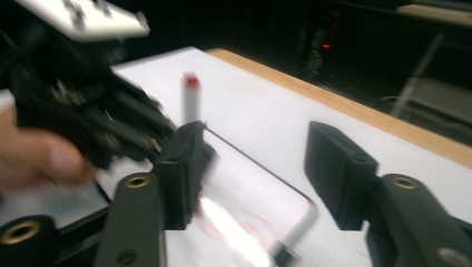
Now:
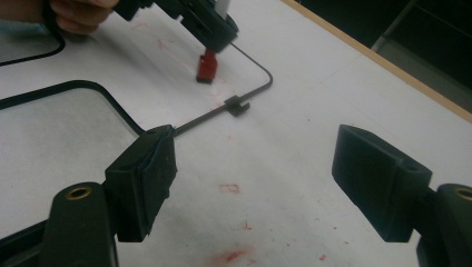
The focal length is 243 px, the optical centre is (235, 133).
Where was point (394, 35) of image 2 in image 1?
[429, 71]
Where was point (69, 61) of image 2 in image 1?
hidden
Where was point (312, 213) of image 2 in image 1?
out of view
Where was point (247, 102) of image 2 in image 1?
[294, 250]
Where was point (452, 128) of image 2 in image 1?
out of view
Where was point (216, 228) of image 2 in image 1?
out of view
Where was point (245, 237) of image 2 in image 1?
out of view
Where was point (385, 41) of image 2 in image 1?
[420, 80]
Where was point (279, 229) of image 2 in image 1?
out of view
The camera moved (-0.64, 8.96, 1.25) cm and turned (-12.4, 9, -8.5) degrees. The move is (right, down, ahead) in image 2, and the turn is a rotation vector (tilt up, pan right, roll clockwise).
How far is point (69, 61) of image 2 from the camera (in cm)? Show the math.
Same point in image 1: hidden, so can't triangulate
Depth ≈ 20.2 cm
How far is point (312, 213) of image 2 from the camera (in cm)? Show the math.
Same point in image 1: out of view, so can't triangulate
Depth ≈ 18.2 cm
